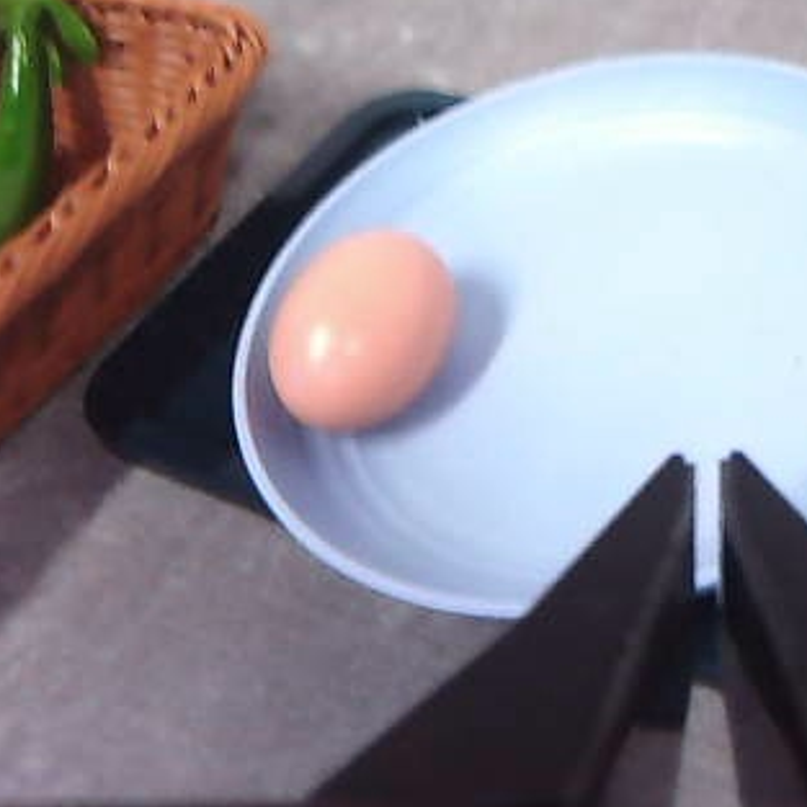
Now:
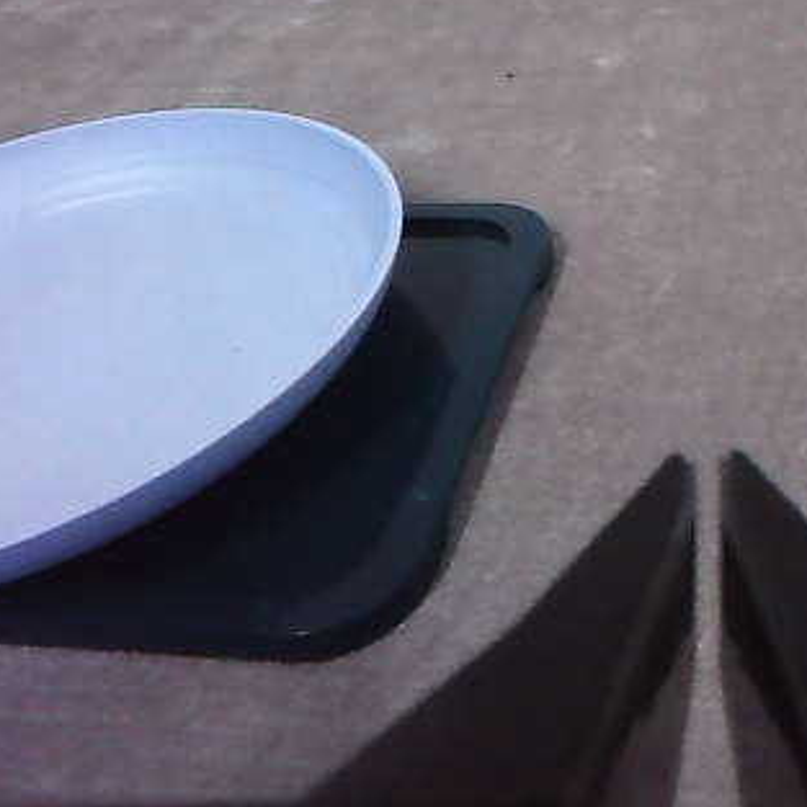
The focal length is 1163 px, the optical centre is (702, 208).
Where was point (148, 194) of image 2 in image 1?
[691, 143]
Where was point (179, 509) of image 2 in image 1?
hidden
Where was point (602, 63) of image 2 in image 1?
out of view
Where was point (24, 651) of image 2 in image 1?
hidden
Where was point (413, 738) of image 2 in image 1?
on the gripper
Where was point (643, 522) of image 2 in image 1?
on the gripper
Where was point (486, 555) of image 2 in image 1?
out of view
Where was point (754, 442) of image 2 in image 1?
out of view
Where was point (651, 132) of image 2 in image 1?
out of view
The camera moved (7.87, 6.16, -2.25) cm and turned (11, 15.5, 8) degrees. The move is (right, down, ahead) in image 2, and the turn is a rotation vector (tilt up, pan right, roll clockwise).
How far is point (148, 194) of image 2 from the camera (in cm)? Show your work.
Same point in image 1: (691, 143)
Lens distortion: small
Without the rotation = (691, 143) rotated by (-11, -15.5, -8) degrees = (373, 395)
Parallax in x = 373 - 148 = 225 px
Pixels from centre = 373 - 702 = -329 px
Depth = (focal length · move right - pixels from centre · move ahead) / parallax = (1163 · 7.87 - (-329) · (-2.25)) / 225 = (9152.81 - 740.25) / 225 = 8412.56 / 225 = 37.4 cm
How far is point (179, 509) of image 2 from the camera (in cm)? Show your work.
Same point in image 1: hidden, so can't triangulate
Depth ≈ 27.7 cm
